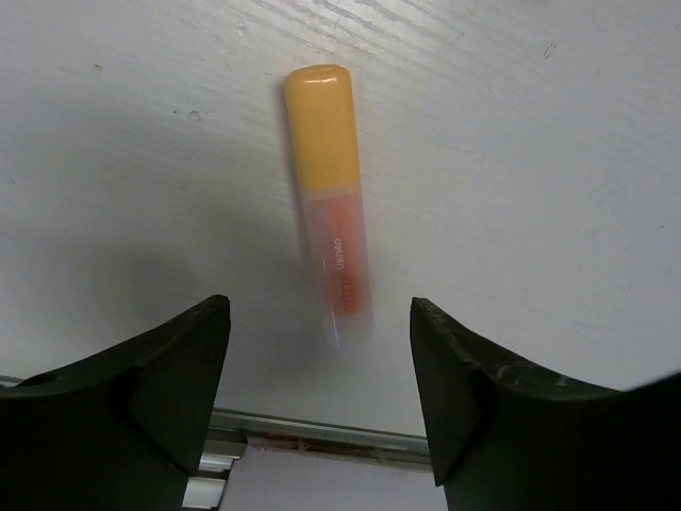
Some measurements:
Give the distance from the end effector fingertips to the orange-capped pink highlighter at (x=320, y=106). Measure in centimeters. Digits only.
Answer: 7.0
